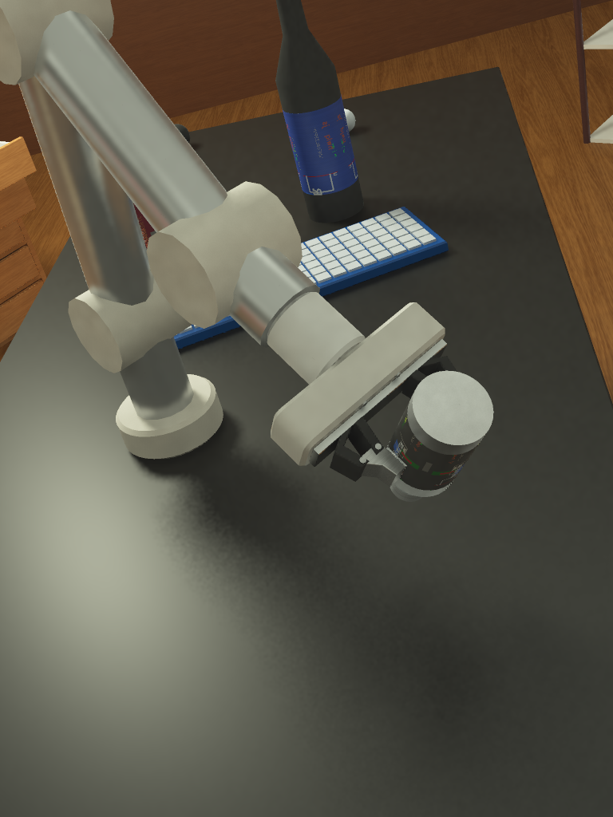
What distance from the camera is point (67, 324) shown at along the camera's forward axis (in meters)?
1.255

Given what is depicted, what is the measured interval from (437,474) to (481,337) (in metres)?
0.376

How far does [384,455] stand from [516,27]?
3703 millimetres

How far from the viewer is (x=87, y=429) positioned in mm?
1044

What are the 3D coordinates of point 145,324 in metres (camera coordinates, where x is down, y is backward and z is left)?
(-0.075, -0.898, 0.144)

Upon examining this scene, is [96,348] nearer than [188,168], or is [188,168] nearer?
[188,168]

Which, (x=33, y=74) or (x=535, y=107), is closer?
(x=33, y=74)

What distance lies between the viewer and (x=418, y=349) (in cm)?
70.6

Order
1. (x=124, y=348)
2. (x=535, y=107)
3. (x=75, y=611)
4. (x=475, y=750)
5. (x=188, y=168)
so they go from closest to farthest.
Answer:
(x=475, y=750) → (x=188, y=168) → (x=75, y=611) → (x=124, y=348) → (x=535, y=107)

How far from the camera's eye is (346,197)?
1.307m

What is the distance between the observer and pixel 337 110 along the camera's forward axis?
1251 millimetres

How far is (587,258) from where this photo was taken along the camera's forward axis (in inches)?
93.56

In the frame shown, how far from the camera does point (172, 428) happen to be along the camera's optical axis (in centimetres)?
94.8

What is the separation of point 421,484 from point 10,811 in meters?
0.353

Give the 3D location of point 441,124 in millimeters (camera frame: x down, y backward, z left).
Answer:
(-430, -1519, -205)

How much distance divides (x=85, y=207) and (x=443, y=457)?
1.253ft

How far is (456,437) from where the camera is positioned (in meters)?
0.628

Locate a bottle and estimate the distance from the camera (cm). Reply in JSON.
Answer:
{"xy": [439, 432], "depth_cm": 62.8}
